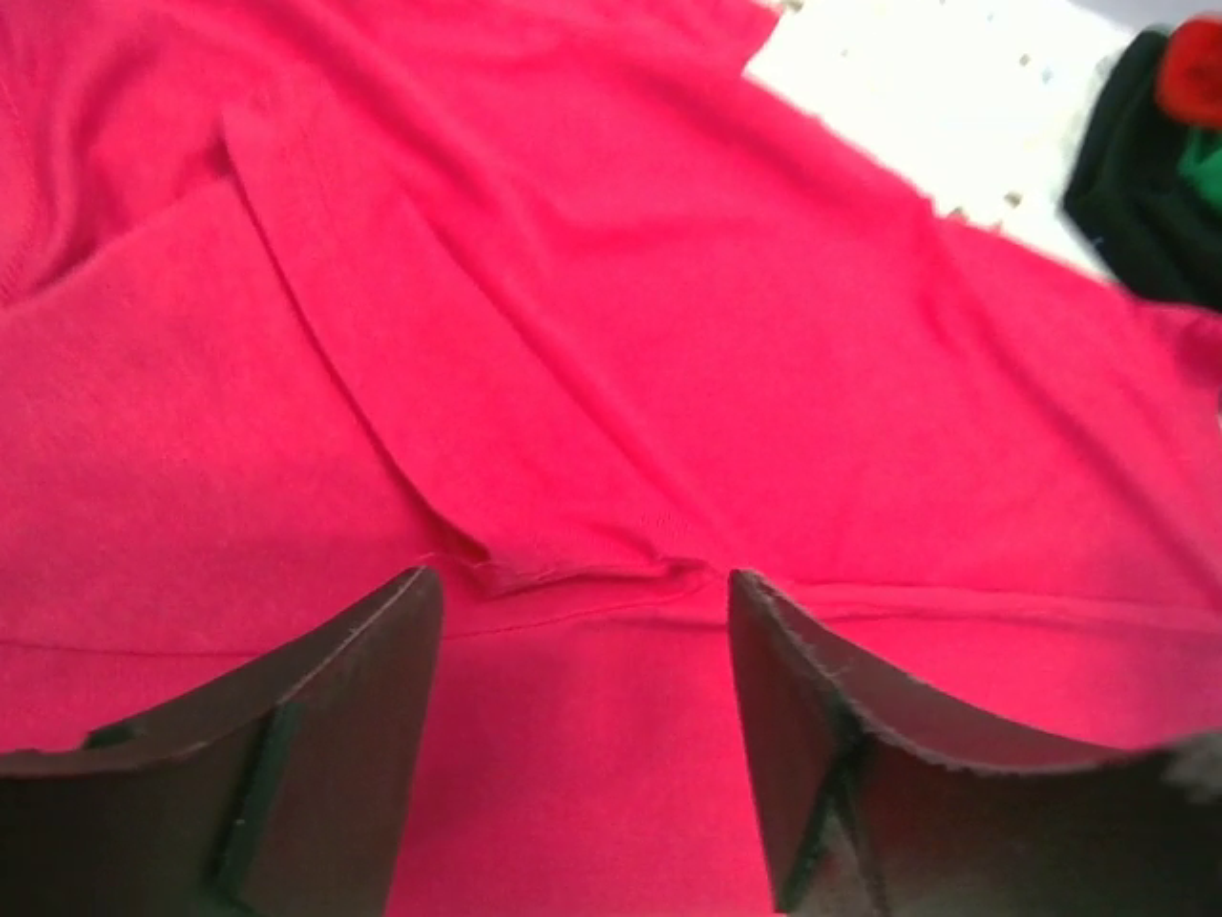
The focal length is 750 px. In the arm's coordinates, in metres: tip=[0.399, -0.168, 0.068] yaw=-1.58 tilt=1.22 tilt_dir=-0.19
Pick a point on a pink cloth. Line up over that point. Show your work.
Pink cloth: at (631, 325)
Going straight down, the gripper lands at: (491, 621)
Gap right in the image ~ 0.042 m
Gap up in the image ~ 0.099 m
Image right, in the arm's axes = (cos(yaw), sin(yaw)) = (cos(-1.58), sin(-1.58)) = (-0.009, -1.000)
Image up, in the arm's axes = (-sin(yaw), cos(yaw)) = (1.000, -0.009)
Move = gap right * image right + gap up * image up = 0.042 * (-0.009, -1.000) + 0.099 * (1.000, -0.009) = (0.099, -0.043) m
Goal = tip + move = (0.399, -0.168) + (0.099, -0.043) = (0.498, -0.211) m
Length of the move = sqrt(0.099**2 + (-0.043)**2) = 0.108 m
Already lined up (within 0.02 m)? 0.108 >= 0.02, so no
